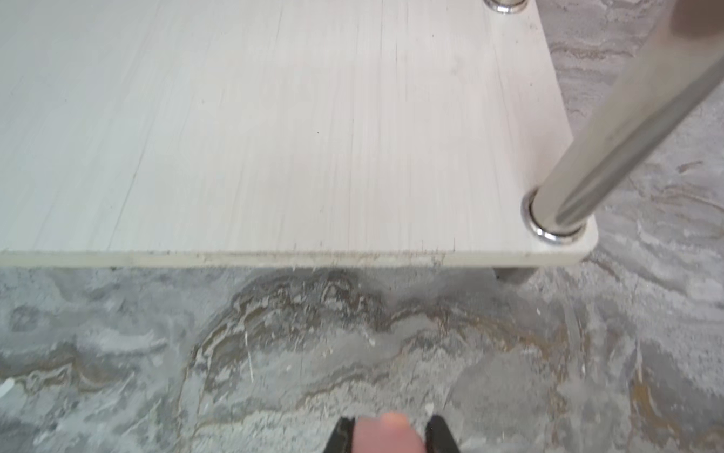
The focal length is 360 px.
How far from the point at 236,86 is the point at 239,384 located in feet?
0.543

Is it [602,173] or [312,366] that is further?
[312,366]

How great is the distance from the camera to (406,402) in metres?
0.202

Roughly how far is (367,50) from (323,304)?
155mm

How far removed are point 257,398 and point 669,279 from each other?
0.265 metres

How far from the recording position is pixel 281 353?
0.726 ft

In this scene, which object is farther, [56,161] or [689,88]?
[56,161]

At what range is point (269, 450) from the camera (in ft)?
0.652

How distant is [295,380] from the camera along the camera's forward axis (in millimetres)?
214

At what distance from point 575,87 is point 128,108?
0.329 m

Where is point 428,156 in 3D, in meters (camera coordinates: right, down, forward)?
(0.037, -0.036, 0.197)

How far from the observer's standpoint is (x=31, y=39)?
264 mm

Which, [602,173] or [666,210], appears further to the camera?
[666,210]

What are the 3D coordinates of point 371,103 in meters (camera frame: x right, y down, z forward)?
(0.006, -0.068, 0.216)

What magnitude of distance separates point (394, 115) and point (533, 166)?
0.082 meters

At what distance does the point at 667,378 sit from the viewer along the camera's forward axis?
0.193 metres

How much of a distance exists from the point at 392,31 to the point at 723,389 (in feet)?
0.932

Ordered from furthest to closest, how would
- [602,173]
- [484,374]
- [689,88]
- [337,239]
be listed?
[484,374]
[337,239]
[602,173]
[689,88]

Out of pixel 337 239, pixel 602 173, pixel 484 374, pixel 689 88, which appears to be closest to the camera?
pixel 689 88

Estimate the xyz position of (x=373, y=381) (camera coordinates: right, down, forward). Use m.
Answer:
(0.007, 0.084, 0.209)

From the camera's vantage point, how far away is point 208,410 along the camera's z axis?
21.1 centimetres

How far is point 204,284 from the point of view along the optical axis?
0.246 m

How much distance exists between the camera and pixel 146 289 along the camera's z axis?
0.247m
